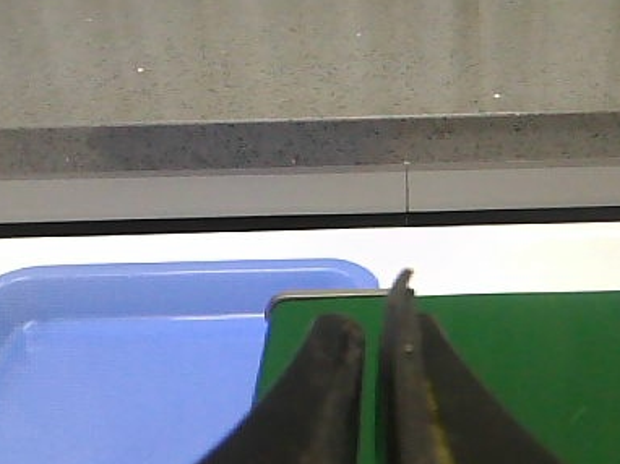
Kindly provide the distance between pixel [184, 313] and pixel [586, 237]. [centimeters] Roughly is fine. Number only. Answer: 30
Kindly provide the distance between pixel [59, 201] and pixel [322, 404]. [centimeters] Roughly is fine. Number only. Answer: 59
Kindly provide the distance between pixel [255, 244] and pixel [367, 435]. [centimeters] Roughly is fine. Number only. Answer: 38
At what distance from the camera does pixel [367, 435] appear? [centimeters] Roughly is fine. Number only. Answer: 24
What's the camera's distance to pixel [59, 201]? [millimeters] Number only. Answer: 638
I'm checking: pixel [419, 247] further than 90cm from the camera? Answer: Nope
